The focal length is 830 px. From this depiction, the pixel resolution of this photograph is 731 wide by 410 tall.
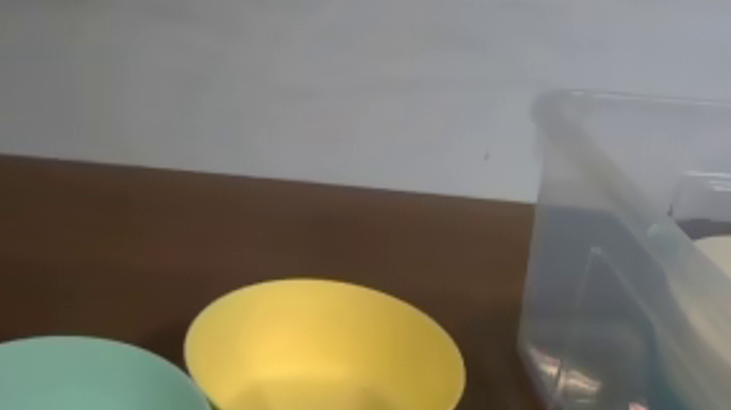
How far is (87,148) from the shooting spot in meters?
0.610

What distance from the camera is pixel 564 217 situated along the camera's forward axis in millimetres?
384

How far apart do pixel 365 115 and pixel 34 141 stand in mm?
246

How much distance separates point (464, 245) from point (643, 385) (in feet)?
0.846

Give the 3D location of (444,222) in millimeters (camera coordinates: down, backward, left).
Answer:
(14, -593, -55)

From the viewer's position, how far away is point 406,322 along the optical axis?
1.264 ft

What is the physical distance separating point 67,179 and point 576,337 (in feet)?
1.247

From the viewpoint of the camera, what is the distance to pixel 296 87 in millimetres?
600

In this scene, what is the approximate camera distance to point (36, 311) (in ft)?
1.413

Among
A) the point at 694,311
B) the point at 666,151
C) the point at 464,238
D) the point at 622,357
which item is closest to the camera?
the point at 694,311

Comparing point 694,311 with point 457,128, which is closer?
point 694,311

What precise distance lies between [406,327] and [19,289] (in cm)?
22.3

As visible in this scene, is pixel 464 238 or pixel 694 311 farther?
pixel 464 238

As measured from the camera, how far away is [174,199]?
0.574m

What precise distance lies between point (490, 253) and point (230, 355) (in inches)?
9.37

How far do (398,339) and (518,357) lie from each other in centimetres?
9.4

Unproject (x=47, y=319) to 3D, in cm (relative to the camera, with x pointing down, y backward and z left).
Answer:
(6.1, -42.5, 16.9)

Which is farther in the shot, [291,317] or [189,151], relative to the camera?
[189,151]

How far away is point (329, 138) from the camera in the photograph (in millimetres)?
617

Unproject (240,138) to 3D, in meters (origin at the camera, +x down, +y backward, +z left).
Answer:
(-0.048, -0.614, 0.093)

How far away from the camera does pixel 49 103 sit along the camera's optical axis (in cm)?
59.4

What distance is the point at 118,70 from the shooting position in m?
0.587

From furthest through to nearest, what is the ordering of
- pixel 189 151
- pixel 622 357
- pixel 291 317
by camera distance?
pixel 189 151
pixel 291 317
pixel 622 357
